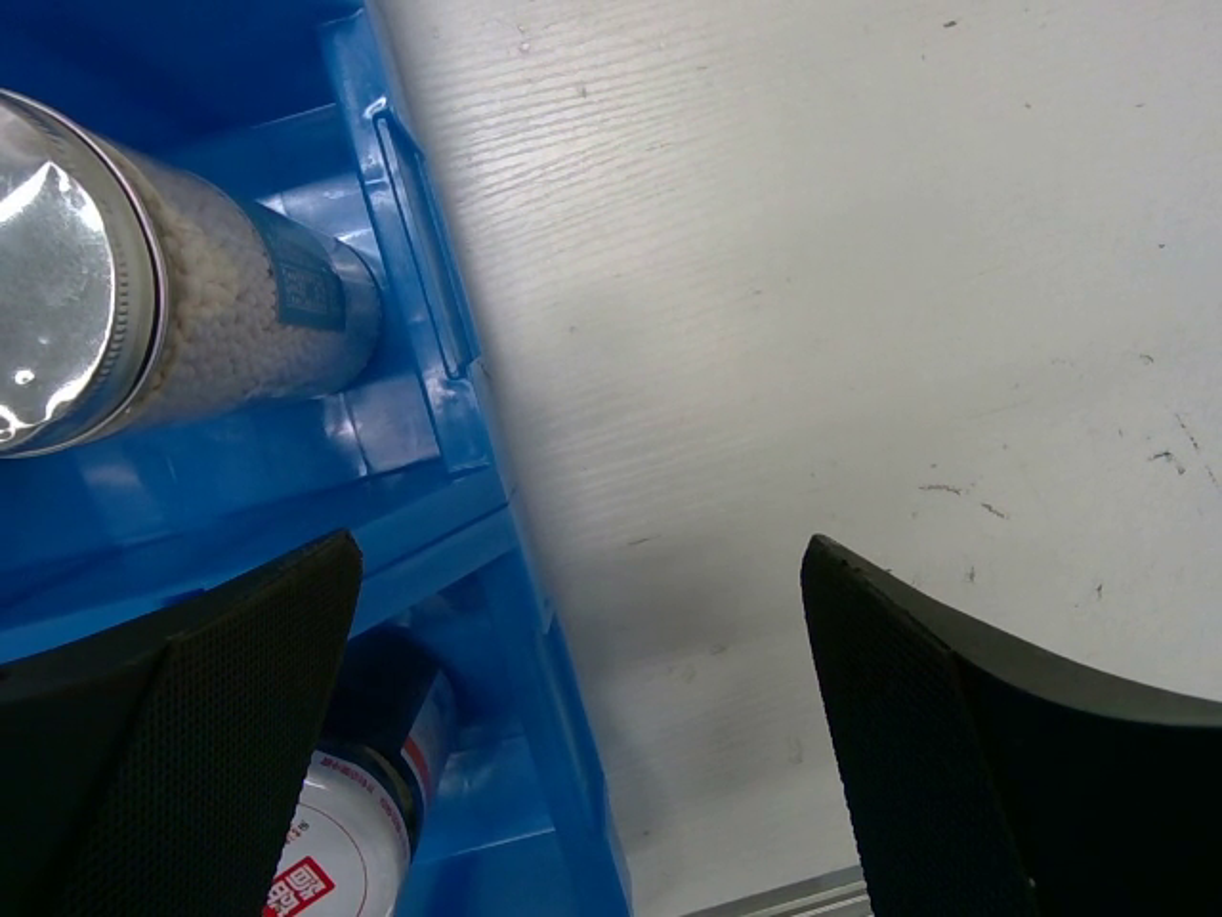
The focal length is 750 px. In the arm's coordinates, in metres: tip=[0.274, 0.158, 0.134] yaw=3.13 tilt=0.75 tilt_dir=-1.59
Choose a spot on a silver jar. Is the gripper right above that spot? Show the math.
Silver jar: pixel (163, 300)
Going straight down, the gripper lands at: (593, 469)
Error right in the picture ≈ -0.070 m
Error up in the picture ≈ 0.047 m
Picture right, in the arm's axes = (cos(yaw), sin(yaw)) = (cos(3.13), sin(3.13)) = (-1.000, 0.012)
Picture up, in the arm's axes = (-sin(yaw), cos(yaw)) = (-0.012, -1.000)
Move = error right × picture right + error up × picture up = -0.070 × (-1.000, 0.012) + 0.047 × (-0.012, -1.000) = (0.069, -0.048) m
New position = tip + move = (0.274, 0.158) + (0.069, -0.048) = (0.343, 0.110) m
Length of the move = √(0.069² + (-0.048)²) = 0.084 m
Lined up (within 0.02 m)? 0.084 ≥ 0.02, so no
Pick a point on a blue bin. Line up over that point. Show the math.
Blue bin: pixel (264, 96)
Going straight down, the gripper lands at: (593, 469)
Error right in the picture ≈ -0.102 m
Error up in the picture ≈ 0.120 m
Picture right, in the arm's axes = (cos(yaw), sin(yaw)) = (cos(3.13), sin(3.13)) = (-1.000, 0.012)
Picture up, in the arm's axes = (-sin(yaw), cos(yaw)) = (-0.012, -1.000)
Move = error right × picture right + error up × picture up = -0.102 × (-1.000, 0.012) + 0.120 × (-0.012, -1.000) = (0.101, -0.121) m
New position = tip + move = (0.274, 0.158) + (0.101, -0.121) = (0.375, 0.037) m
Length of the move = √(0.101² + (-0.121)²) = 0.158 m
Lined up already (within 0.02 m)? 0.158 ≥ 0.02, so no
